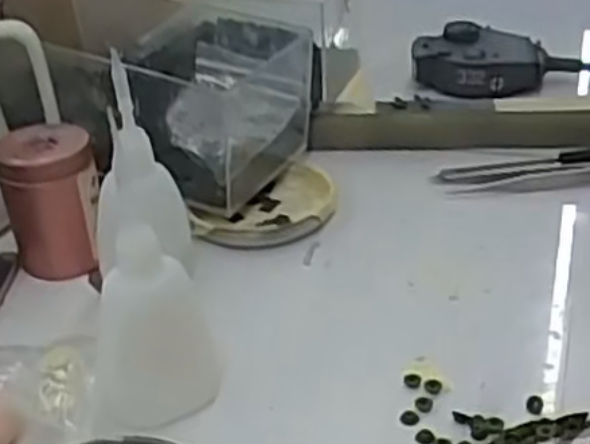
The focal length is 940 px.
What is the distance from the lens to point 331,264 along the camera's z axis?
463 mm

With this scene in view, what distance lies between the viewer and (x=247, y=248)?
473 millimetres

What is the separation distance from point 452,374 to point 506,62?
28.4 centimetres

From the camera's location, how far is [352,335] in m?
0.413

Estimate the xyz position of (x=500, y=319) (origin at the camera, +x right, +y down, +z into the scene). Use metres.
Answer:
(0.093, 0.044, 0.419)

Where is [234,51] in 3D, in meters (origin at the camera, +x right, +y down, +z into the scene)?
(-0.034, -0.096, 0.537)

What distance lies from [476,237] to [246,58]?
0.551 ft

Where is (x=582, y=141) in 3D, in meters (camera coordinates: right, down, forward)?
(0.167, -0.046, 0.539)

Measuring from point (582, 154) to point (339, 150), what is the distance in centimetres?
13.9

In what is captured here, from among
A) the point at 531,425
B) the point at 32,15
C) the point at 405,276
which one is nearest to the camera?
the point at 531,425

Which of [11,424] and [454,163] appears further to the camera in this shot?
[454,163]

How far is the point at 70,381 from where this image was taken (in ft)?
1.222

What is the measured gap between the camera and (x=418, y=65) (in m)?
0.630

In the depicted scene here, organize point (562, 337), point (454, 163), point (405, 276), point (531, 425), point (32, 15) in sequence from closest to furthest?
point (531, 425) → point (562, 337) → point (405, 276) → point (454, 163) → point (32, 15)

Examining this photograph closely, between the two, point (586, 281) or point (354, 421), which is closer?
point (354, 421)

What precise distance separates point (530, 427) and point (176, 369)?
0.137m

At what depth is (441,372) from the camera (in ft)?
1.270

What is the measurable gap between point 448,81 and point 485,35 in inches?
1.74

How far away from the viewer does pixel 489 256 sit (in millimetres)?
458

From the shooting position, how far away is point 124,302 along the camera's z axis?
1.144 ft

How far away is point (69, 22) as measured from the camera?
641 mm

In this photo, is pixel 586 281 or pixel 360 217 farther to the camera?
pixel 360 217
